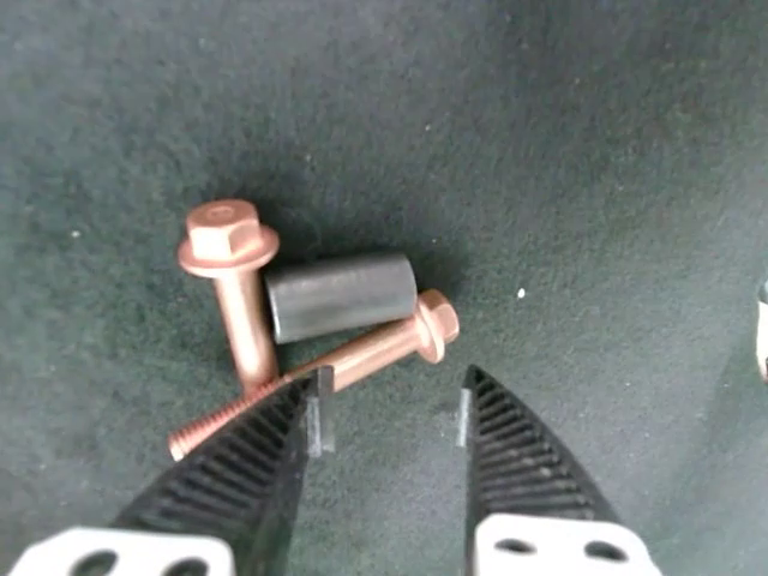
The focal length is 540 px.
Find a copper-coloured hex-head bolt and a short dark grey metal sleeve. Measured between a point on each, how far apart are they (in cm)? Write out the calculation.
Copper-coloured hex-head bolt: at (243, 315), depth ≈ 13.3 cm
Short dark grey metal sleeve: at (339, 294), depth ≈ 13.7 cm
Offset in the image plane ≈ 2.4 cm
Depth offset = 13.7 - 13.3 = 0.4 cm
Straight-line distance = sqrt(offset in the image plane^2 + depth offset^2) = sqrt(2.4^2 + 0.4^2) = 2.4 cm
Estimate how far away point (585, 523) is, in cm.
7.7
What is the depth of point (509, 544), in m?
0.07
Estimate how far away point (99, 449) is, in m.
0.15
